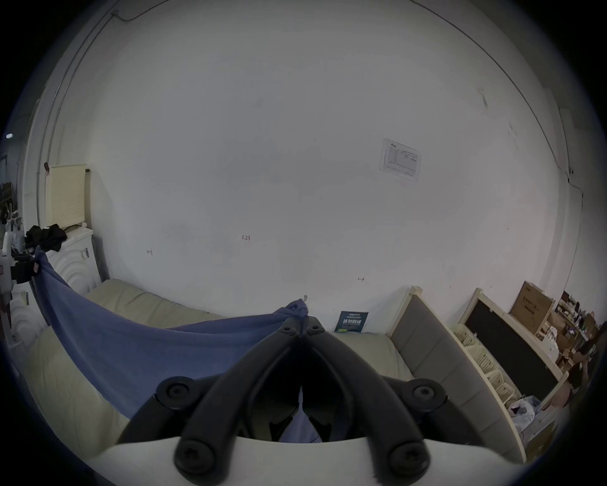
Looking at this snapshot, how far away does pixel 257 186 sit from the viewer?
0.778m

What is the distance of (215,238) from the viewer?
0.839 m

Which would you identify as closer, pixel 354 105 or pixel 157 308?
pixel 354 105

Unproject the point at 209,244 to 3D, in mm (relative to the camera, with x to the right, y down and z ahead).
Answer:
(-484, 3, 845)

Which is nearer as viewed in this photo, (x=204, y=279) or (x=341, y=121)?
(x=341, y=121)

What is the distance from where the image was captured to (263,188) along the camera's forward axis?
2.568ft

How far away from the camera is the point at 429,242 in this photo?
87.0 centimetres

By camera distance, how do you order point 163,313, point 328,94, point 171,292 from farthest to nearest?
1. point 171,292
2. point 163,313
3. point 328,94

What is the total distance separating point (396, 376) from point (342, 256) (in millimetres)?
680

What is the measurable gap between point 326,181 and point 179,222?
0.787 m

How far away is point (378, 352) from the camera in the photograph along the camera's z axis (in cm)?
81.3

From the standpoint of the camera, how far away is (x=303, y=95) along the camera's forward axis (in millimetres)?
657

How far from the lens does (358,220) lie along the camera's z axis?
836 mm

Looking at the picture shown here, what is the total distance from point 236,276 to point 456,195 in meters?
1.345

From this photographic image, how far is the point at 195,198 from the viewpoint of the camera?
2.555 feet

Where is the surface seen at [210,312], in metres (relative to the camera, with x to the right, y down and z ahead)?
(-0.565, 0.417, 0.951)

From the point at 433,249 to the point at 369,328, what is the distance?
0.632 metres

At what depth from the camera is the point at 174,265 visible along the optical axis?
87.2 centimetres

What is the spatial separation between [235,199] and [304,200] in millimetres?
324

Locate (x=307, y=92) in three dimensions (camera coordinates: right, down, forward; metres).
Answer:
(0.016, -0.711, 0.651)

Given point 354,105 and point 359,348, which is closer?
point 354,105

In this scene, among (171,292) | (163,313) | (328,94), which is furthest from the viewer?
(171,292)

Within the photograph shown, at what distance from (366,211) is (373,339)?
74.5 cm
